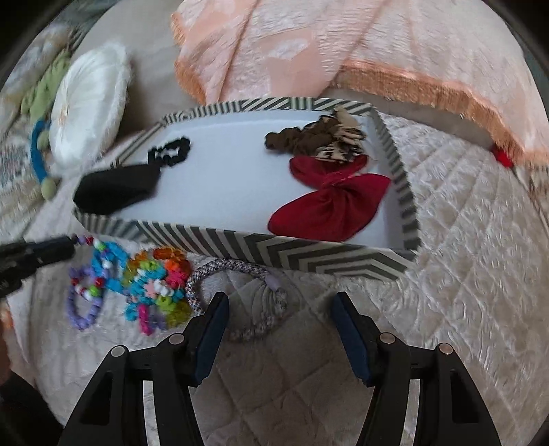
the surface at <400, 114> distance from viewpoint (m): 0.27
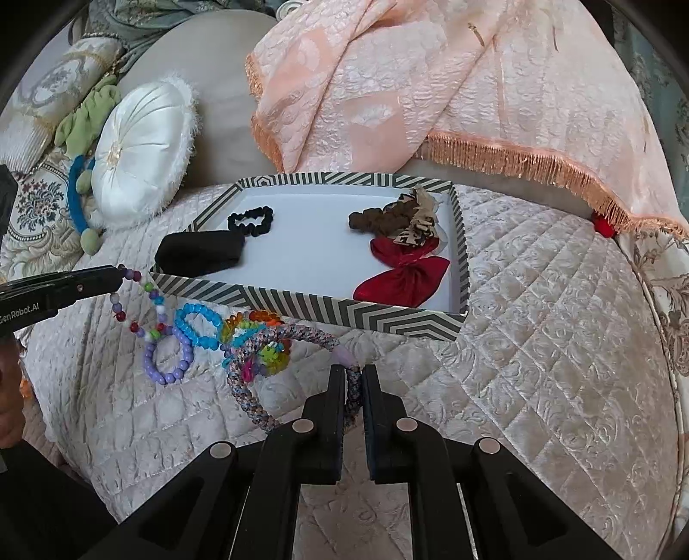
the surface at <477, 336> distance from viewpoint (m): 0.20
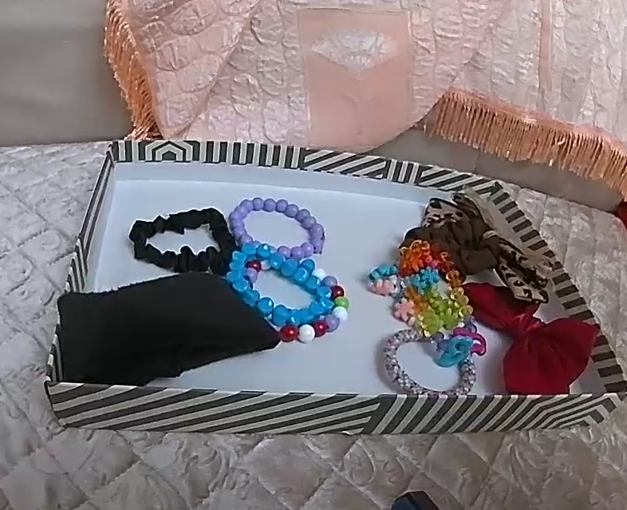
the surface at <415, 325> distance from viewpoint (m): 0.30
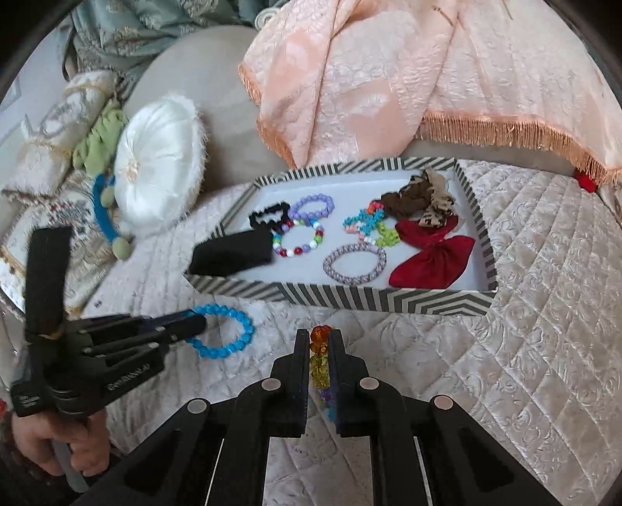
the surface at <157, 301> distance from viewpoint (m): 0.32
